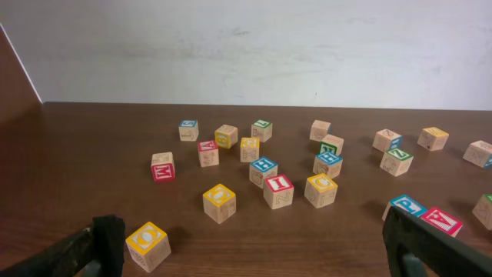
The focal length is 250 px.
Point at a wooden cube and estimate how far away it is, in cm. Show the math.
Position in the image: (147, 242)
Endpoints: (133, 260), (163, 232)
Size in the image = √((163 − 133)² + (260 − 232)²) = 41 px
Actual size ≈ 3.9 cm
Depth = focal length × actual size ÷ size in the image = 250 × 3.9 ÷ 41 = 23.8 cm
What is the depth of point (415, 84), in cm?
59.1
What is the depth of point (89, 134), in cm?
50.6
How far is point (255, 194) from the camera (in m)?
0.35
